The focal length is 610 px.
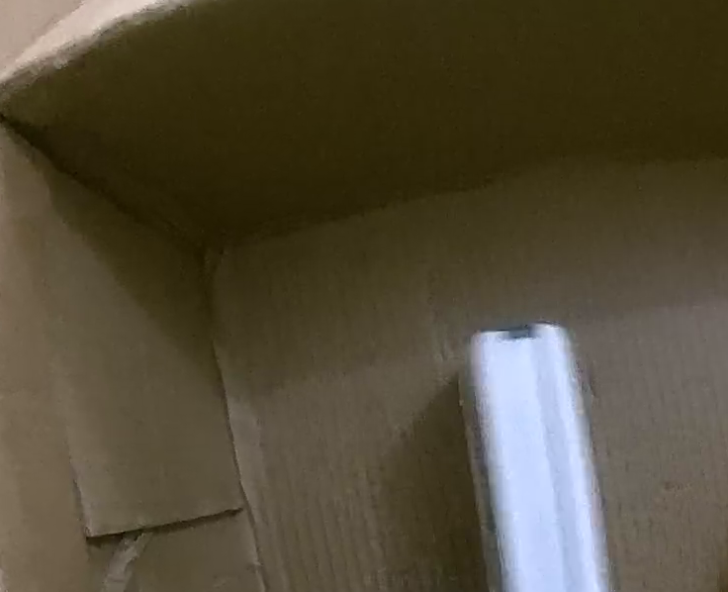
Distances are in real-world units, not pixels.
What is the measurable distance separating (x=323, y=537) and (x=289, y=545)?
0.035 feet

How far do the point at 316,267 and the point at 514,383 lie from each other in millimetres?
78

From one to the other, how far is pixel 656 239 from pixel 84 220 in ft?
0.50

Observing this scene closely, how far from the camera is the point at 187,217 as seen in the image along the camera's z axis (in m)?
0.16

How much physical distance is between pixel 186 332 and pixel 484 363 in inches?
3.26

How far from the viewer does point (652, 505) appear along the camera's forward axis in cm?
14.8

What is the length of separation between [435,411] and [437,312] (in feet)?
0.09

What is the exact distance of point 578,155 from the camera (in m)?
0.16

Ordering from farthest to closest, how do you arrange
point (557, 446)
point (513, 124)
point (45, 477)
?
point (513, 124)
point (557, 446)
point (45, 477)

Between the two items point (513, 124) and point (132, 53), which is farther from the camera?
point (513, 124)

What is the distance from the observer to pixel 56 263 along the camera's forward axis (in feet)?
0.36

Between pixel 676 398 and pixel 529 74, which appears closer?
pixel 529 74

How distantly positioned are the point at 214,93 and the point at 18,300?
0.05 metres

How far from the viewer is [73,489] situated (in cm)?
9.5

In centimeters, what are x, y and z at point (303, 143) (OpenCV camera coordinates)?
(-1.4, -3.6, 13.8)

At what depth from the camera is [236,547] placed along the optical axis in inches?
6.05

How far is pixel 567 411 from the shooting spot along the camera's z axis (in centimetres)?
12.1

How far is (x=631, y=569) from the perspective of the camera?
0.14 meters

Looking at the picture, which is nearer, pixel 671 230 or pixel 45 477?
pixel 45 477

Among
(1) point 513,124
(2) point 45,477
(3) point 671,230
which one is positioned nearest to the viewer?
(2) point 45,477

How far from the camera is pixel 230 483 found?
6.38 inches

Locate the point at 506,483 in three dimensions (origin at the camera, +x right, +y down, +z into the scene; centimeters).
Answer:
(2.9, 3.8, 11.8)

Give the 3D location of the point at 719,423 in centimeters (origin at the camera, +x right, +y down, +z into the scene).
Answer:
(10.1, 3.2, 15.0)
